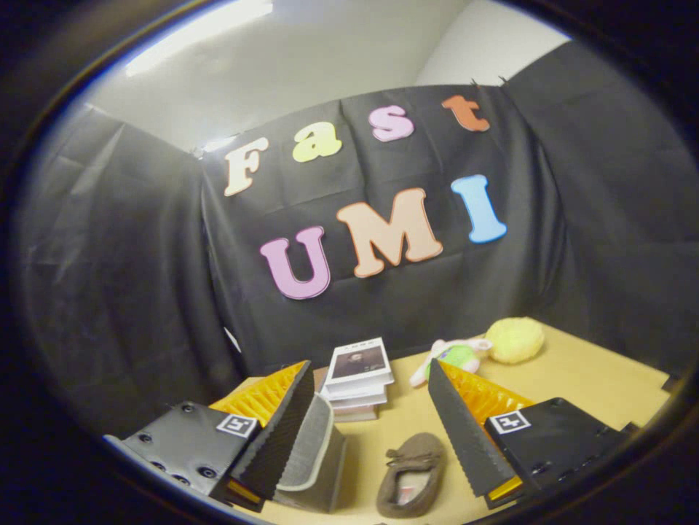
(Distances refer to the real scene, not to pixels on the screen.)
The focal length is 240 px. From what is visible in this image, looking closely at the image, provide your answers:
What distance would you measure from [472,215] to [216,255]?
4.070 ft

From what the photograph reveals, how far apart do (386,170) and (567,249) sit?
3.144 feet

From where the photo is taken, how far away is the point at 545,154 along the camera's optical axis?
2.474 feet

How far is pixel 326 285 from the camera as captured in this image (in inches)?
40.99

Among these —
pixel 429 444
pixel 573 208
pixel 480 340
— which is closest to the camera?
pixel 429 444

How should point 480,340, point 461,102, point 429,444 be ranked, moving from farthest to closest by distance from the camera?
point 461,102 > point 480,340 > point 429,444

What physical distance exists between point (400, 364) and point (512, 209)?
33.96 inches

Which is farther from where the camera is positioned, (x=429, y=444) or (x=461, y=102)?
(x=461, y=102)

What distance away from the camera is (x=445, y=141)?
913 millimetres

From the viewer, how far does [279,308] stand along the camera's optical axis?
1086 mm

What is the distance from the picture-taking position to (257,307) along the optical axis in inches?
43.67

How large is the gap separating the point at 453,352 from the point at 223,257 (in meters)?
1.14

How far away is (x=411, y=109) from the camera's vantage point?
3.093 ft

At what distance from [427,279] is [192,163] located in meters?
1.53

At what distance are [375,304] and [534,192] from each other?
3.040 feet

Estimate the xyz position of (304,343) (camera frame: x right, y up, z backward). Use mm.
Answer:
(-219, -431, -1057)

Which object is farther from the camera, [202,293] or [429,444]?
[202,293]

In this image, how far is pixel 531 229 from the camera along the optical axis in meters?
0.79

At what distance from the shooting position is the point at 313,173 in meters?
1.05

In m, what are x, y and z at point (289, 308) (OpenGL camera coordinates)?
(-0.285, -0.244, -1.078)

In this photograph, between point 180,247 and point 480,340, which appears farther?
point 180,247

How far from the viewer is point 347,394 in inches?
19.51

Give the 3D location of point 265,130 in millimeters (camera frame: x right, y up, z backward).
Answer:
(-505, 863, -1115)
